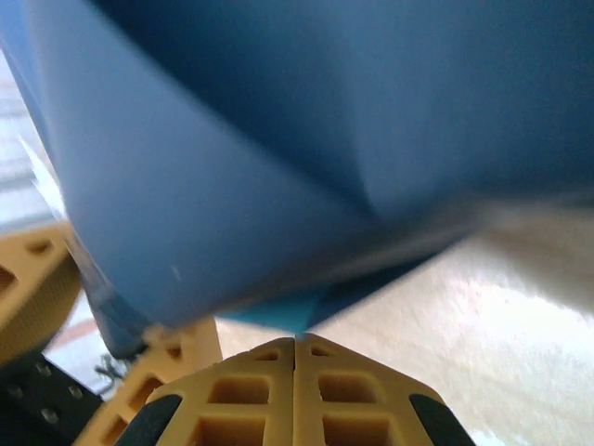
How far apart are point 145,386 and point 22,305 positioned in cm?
4.1

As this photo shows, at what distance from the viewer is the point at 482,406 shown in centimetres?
11.5

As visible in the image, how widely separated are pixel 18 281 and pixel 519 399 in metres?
0.146

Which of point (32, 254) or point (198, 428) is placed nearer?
point (198, 428)

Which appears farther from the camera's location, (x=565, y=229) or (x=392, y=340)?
(x=392, y=340)

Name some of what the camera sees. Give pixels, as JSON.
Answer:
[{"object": "paper", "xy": [279, 158]}]

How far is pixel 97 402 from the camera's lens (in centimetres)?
14.5

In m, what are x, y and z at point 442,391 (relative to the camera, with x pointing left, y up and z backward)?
(-0.051, -0.059, -0.125)

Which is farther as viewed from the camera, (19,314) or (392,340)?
(392,340)

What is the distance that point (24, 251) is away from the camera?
0.101 meters

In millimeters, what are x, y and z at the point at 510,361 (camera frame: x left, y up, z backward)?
(-62, -40, -104)

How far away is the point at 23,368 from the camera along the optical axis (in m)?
0.136

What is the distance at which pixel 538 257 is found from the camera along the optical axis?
9.0 centimetres

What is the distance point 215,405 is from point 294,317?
0.067 ft

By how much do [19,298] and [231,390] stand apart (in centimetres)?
6.9

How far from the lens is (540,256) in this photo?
89mm

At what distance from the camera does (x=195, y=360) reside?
0.103 m

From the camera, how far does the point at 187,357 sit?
102 mm
